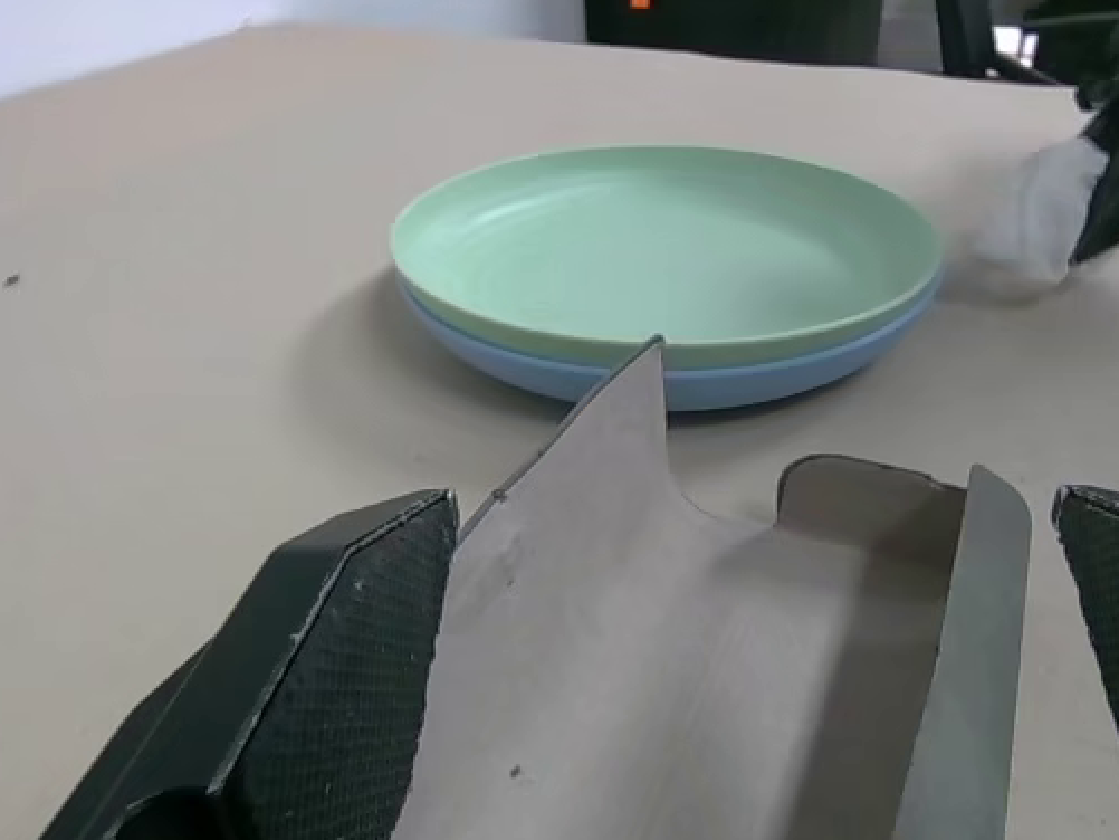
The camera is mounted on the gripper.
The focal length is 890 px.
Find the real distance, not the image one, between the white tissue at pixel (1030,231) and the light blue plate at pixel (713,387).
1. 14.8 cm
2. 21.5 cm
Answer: 1
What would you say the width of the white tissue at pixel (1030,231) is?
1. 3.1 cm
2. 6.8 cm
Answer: 1
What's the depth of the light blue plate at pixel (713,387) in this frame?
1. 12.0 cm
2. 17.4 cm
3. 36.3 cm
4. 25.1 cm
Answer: 4
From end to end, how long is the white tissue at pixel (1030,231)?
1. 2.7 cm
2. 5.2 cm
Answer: 2
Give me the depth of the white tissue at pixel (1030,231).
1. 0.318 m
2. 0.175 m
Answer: 1
